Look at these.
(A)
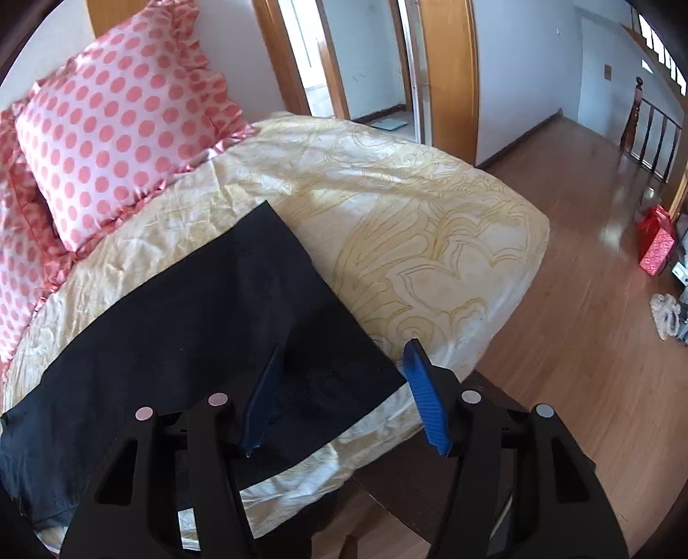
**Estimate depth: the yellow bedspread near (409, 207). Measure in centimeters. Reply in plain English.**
About 17.7 centimetres.

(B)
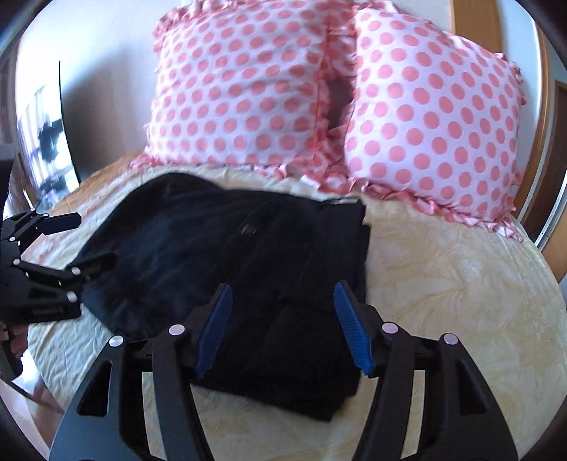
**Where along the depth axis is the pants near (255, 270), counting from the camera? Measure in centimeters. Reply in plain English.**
The camera is 17.7 centimetres from the pants near (255, 270).

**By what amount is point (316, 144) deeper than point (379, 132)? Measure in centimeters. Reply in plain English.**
The gap is 5.8 centimetres.

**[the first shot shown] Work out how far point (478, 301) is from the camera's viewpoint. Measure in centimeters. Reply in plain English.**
It's 13.0 centimetres away.

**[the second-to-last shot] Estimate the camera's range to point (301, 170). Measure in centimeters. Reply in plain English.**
Its depth is about 24.2 centimetres.

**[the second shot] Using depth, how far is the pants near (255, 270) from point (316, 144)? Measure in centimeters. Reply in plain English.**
Straight line: 27.6 centimetres.

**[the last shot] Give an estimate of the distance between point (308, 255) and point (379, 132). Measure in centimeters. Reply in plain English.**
Somewhere around 25.2 centimetres.

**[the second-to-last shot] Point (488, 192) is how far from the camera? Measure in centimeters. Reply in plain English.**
About 17.1 centimetres from the camera.

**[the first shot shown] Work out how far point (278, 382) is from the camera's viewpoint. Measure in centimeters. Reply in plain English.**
It's about 10.4 centimetres away.

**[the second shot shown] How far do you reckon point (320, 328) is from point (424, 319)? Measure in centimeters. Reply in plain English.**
Somewhere around 11.6 centimetres.

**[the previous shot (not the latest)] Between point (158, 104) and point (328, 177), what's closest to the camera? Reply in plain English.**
Pretty sure it's point (328, 177).

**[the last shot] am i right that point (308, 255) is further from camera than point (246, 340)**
Yes

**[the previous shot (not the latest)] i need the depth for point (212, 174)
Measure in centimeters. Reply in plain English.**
30.0 centimetres or so.

